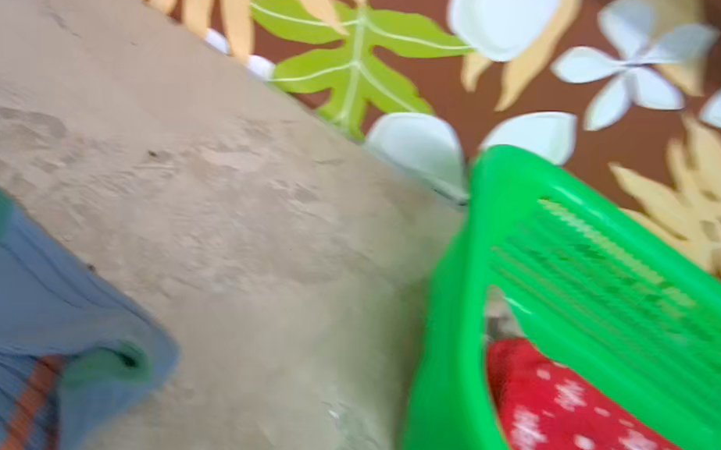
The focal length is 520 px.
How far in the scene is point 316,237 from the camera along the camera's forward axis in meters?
0.379

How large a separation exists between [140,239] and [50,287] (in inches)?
2.47

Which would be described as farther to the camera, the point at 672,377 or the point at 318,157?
the point at 672,377

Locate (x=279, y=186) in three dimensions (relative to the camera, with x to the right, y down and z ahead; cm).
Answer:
(-6.3, -2.6, 38.6)

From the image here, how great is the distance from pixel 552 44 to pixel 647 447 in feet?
0.909

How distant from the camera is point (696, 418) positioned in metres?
0.490

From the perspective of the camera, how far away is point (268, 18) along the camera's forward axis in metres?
0.461

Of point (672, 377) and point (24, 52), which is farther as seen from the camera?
point (672, 377)

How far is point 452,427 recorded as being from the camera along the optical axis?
10.13 inches

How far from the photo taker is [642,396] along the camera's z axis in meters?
0.479

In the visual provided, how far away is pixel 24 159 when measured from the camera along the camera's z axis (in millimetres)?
273

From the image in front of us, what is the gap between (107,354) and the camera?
185mm

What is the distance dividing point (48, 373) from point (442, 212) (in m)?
0.358

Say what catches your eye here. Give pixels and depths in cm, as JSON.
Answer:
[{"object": "folded sock", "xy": [14, 341], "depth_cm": 19.6}]

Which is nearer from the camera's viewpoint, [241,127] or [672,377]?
[241,127]

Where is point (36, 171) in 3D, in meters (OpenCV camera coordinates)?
(-0.187, -0.029, 0.273)

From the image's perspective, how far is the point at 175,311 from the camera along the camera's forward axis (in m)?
0.277

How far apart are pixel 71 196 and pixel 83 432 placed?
0.137m
